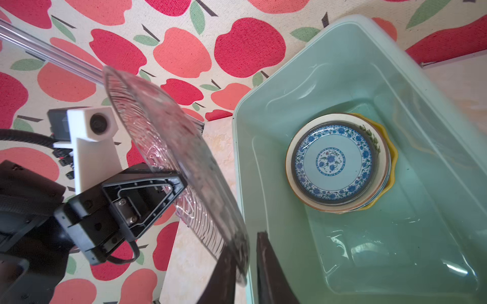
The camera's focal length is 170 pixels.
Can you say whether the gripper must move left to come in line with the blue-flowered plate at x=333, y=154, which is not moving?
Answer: nope
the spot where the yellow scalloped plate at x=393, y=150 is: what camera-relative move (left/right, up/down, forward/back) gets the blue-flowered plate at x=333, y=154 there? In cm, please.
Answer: right 7.8 / up 0.9 / back 4.4
